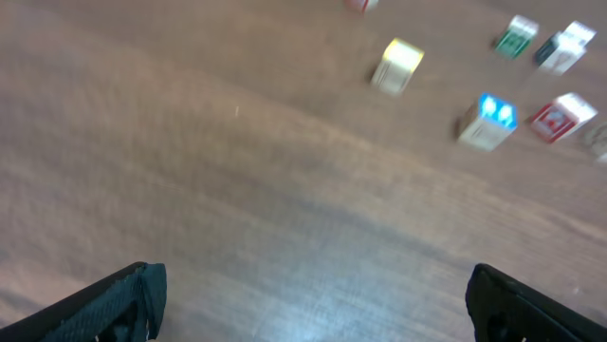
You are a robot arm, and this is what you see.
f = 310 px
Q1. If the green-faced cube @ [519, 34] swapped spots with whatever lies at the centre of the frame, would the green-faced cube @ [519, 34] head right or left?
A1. left

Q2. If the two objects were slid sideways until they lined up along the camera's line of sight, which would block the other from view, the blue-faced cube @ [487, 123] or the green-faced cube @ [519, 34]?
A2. the blue-faced cube

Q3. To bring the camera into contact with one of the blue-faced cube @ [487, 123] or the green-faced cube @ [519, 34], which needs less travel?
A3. the blue-faced cube

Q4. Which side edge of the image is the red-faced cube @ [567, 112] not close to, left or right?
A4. left

